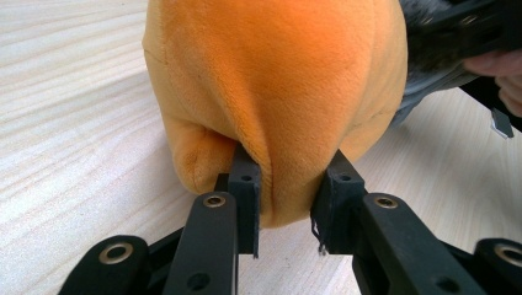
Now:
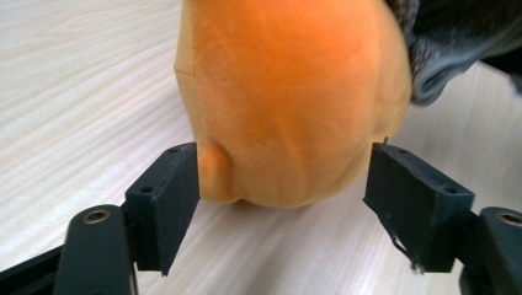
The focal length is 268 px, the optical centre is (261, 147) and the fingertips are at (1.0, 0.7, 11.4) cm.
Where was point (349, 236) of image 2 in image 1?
[312, 247]
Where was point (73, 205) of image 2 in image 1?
[2, 170]
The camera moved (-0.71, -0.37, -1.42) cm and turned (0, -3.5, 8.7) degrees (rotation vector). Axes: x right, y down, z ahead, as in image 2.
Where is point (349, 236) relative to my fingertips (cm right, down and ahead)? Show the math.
Match in image 1: (312, 247)
Lens distortion: small
Corrected for the turn = (312, 247) rotated by (0, 3.5, -8.7) degrees = (344, 238)
Disparity in x = 344 - 349 = -5 px, too small to triangulate
Depth by eye ~ 15.7 cm
Right of the camera = (x - centre x) * depth / focal length = (349 - 261) * 15.7 / 268 = 5.2 cm
Down from the camera = (y - centre y) * depth / focal length = (236 - 147) * 15.7 / 268 = 5.2 cm
Offset = (right, down, depth) - fingertips = (5.2, 5.2, 15.7) - (1.0, 0.7, 11.4) = (4.2, 4.5, 4.3) cm
Between the fingers? no
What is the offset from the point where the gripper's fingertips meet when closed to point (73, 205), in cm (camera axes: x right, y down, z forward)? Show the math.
Match in image 1: (2, 170)
Lens distortion: small
Corrected for the turn = (2, 170) rotated by (0, 3.5, -8.7) degrees = (38, 204)
Disparity in x = 38 - 73 = -35 px
Pixels from centre = 38 - 261 = -223 px
Depth = (focal length * move right - pixels from centre * move ahead) / disparity = (268 * (-0.71) - (-223) * (-1.42)) / (-35) = (-190.28 - 316.66) / (-35) = -506.94 / (-35) = 14.5 cm
Right of the camera = (x - centre x) * depth / focal length = (73 - 261) * 14.5 / 268 = -10.2 cm
Down from the camera = (y - centre y) * depth / focal length = (205 - 147) * 14.5 / 268 = 3.1 cm
Offset = (right, down, depth) - fingertips = (-10.2, 3.1, 14.5) - (1.0, 0.7, 11.4) = (-11.2, 2.4, 3.1) cm
Between the fingers? no
